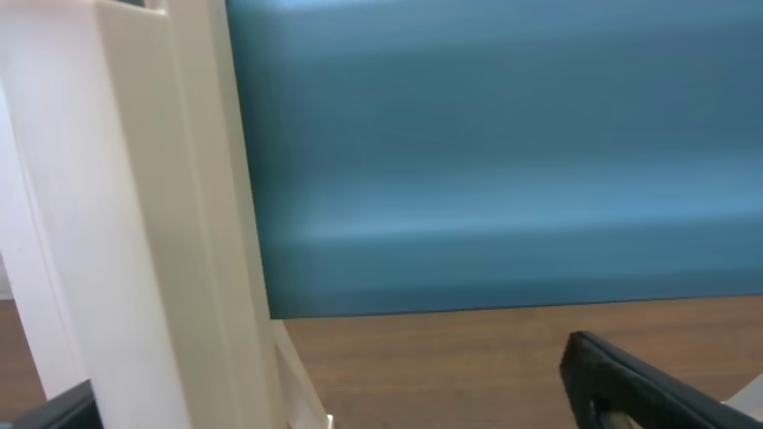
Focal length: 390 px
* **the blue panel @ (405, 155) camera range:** 0.077 m
